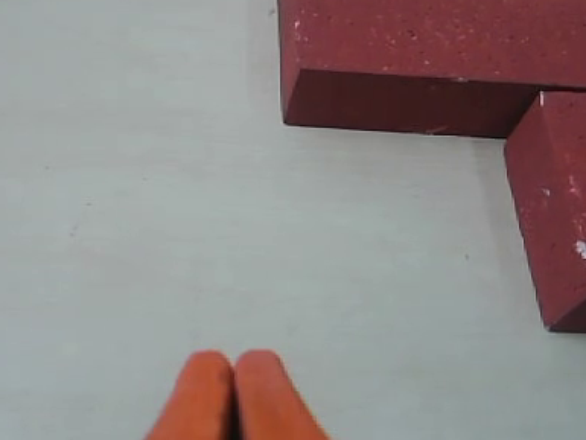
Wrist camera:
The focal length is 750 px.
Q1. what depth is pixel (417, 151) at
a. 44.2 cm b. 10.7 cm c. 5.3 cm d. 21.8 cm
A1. a.

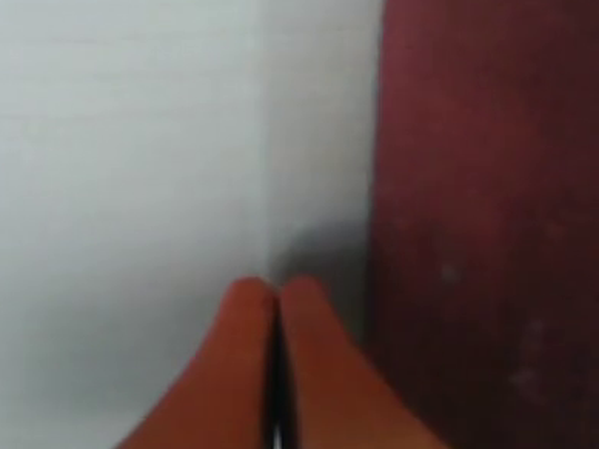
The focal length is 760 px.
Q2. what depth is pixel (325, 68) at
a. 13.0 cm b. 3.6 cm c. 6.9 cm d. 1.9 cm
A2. a.

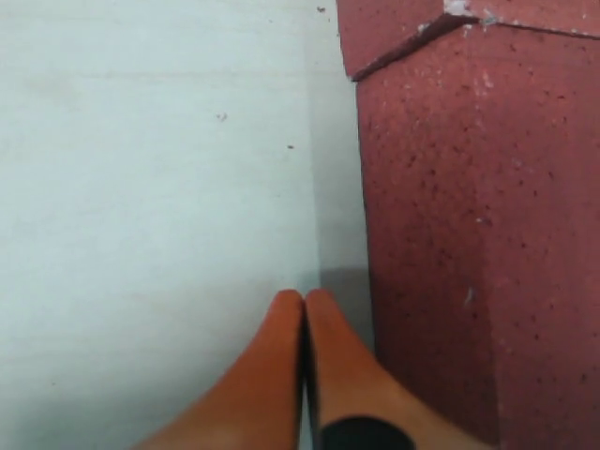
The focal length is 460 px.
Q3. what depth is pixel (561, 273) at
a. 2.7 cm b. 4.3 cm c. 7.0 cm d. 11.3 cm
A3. d.

